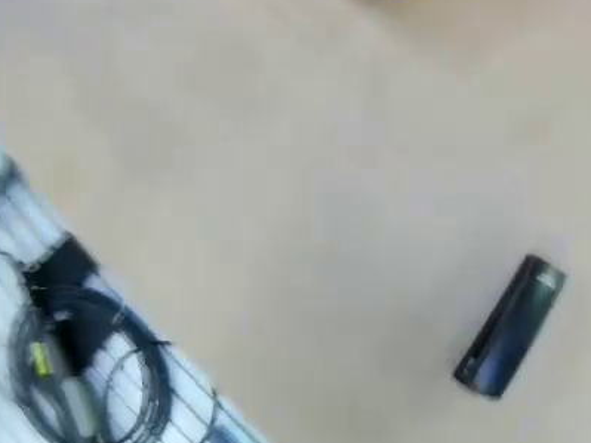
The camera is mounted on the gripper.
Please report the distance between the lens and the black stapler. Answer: 392 mm
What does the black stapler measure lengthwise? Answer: 114 mm
